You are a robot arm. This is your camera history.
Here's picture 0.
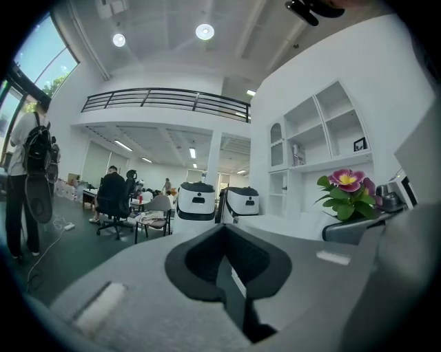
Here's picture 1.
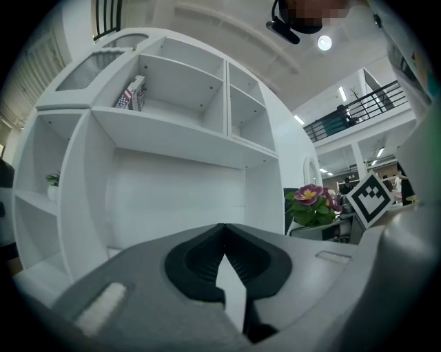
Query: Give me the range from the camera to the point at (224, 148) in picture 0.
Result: 11.7ft
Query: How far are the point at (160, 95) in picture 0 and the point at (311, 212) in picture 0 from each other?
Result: 13.7ft
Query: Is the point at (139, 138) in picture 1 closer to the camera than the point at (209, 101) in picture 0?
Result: yes
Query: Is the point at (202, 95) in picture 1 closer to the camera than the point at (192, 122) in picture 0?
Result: yes
